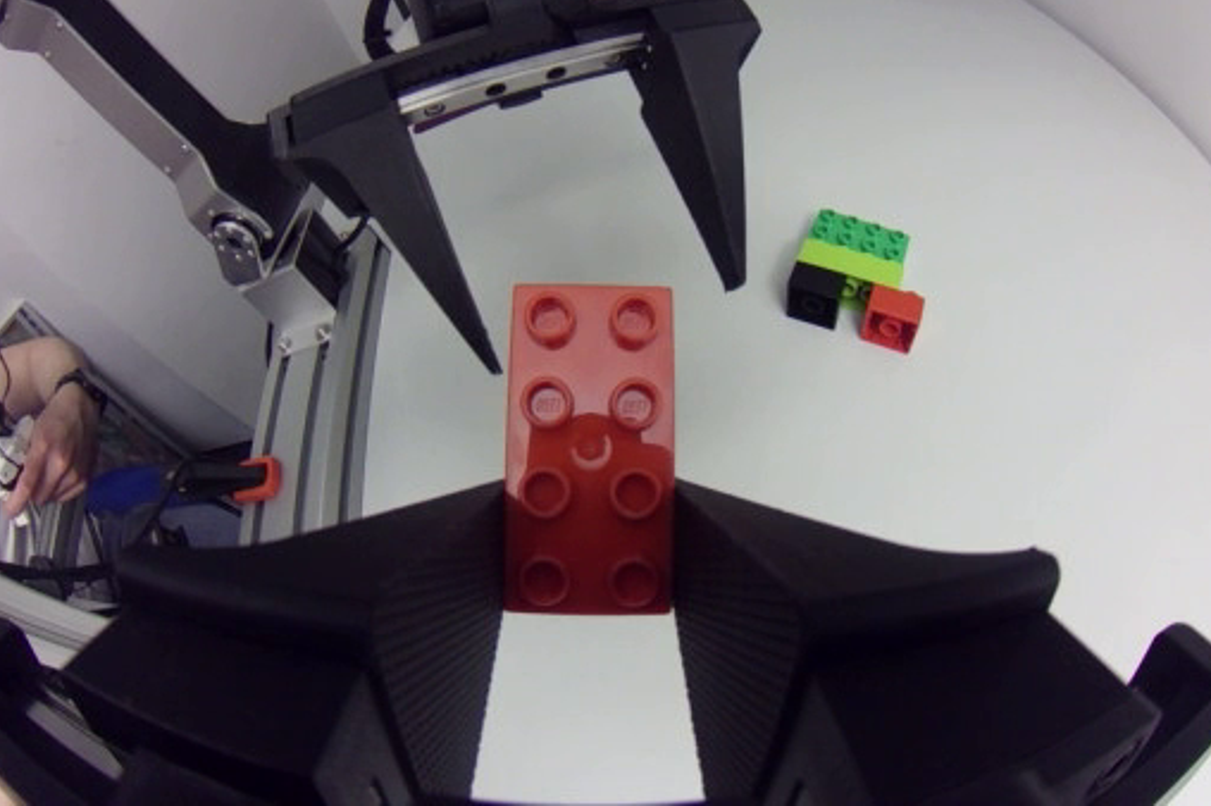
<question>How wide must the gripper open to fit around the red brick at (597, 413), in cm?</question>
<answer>approx. 3.0 centimeters</answer>
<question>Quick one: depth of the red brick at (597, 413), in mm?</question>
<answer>approx. 98 millimeters</answer>
